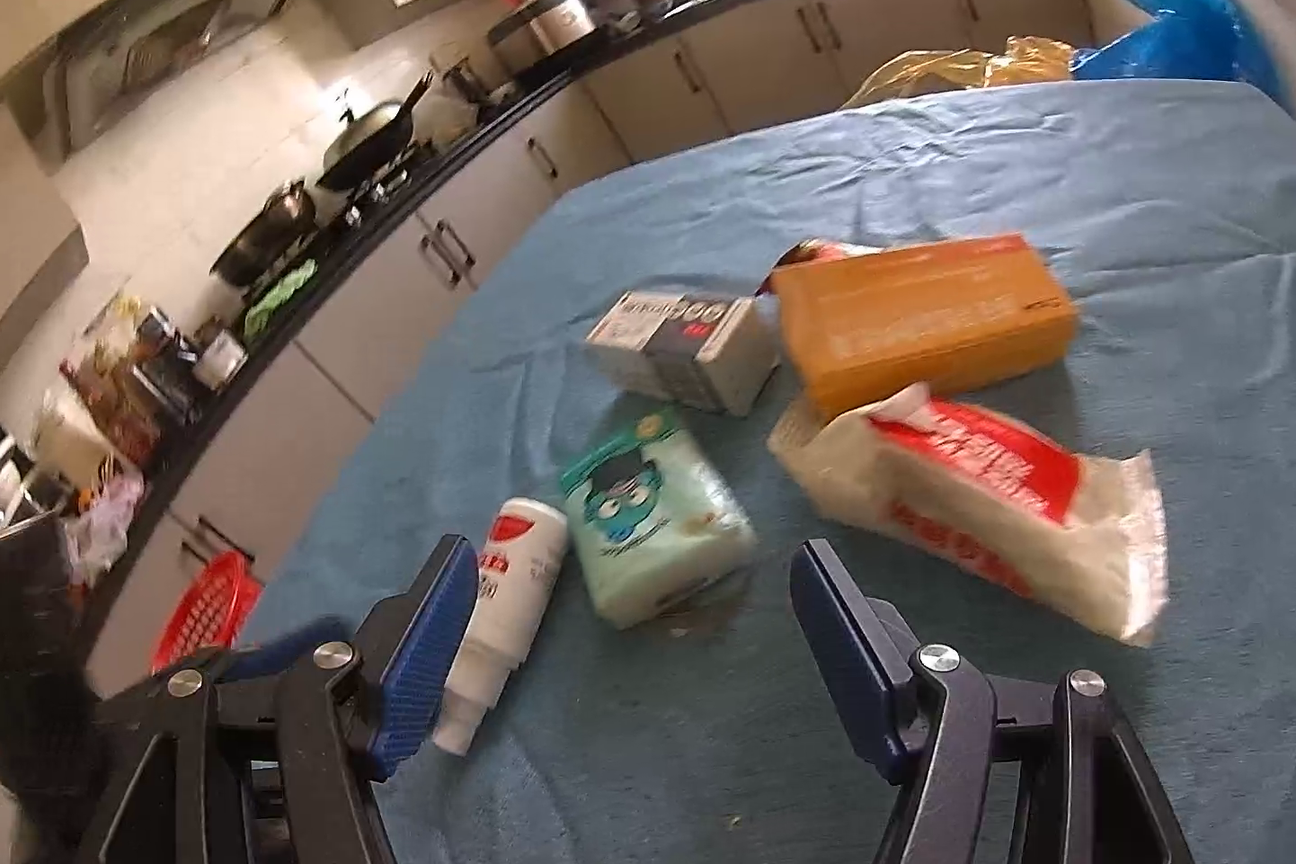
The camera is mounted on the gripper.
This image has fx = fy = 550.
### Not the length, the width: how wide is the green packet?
About 0.057 m.

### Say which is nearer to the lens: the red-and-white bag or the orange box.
The red-and-white bag.

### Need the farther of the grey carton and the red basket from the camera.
The red basket.

